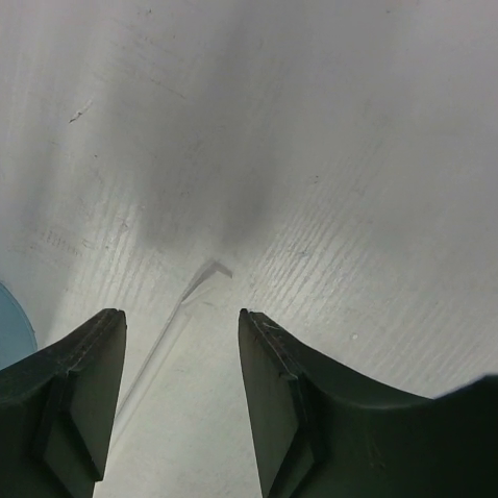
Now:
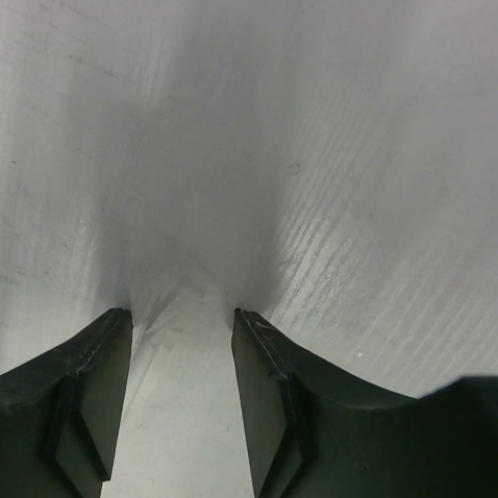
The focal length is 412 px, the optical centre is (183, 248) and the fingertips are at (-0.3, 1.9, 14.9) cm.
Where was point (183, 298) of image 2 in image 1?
[215, 277]
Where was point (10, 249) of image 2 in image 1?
[81, 225]
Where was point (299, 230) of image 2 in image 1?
[313, 228]
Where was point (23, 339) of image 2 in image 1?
[78, 303]
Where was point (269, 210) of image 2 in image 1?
[291, 211]
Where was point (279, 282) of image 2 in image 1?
[294, 270]
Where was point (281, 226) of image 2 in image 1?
[299, 224]
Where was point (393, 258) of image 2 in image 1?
[386, 257]
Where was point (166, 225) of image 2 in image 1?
[208, 216]
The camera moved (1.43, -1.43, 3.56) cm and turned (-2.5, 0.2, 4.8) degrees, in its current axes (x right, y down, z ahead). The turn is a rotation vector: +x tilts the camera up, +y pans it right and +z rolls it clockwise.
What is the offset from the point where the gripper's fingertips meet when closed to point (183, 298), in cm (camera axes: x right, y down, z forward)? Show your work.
Same point in image 1: (215, 277)
Lens distortion: small
With the camera's turn undone = (215, 277) rotated by (2.5, -0.2, -4.8) degrees = (215, 256)
Shift in y = 256 - 298 = -42 px
Pixels from centre = 256 - 248 = 8 px
Depth = (focal length × move down - pixels from centre × move ahead) / shift = (412 × (-1.43) - 8 × 3.56) / (-42) = (-589.16 - 28.48) / (-42) = -617.64 / (-42) = 14.7 cm
Right of the camera = (x - centre x) × depth / focal length = (183 - 183) × 14.7 / 412 = 0.0 cm
Down from the camera = (y - centre y) × depth / focal length = (298 - 248) × 14.7 / 412 = 1.8 cm
From the fingertips = (right, down, depth) - fingertips = (0.0, 1.8, 14.7) - (-0.3, 1.9, 14.9) = (0.3, -0.1, -0.2) cm
Between the fingers? yes
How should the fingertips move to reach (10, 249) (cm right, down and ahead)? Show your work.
Same point in image 1: (81, 225)
Lens distortion: small
With the camera's turn undone = (81, 225) rotated by (2.5, -0.2, -4.8) degrees = (77, 216)
Shift in x = 77 - 10 = 67 px
Pixels from centre = 77 - 183 = -106 px
Depth = (focal length × move right - pixels from centre × move ahead) / shift = (412 × 1.43 - (-106) × 3.56) / 67 = (589.16 - (-377.36)) / 67 = 966.52 / 67 = 14.4 cm
Right of the camera = (x - centre x) × depth / focal length = (10 - 183) × 14.4 / 412 = -6.0 cm
Down from the camera = (y - centre y) × depth / focal length = (249 - 248) × 14.4 / 412 = 0.0 cm
From the fingertips = (right, down, depth) - fingertips = (-6.0, 0.0, 14.4) - (-0.3, 1.9, 14.9) = (-5.7, -1.9, -0.5) cm
Between the fingers? no
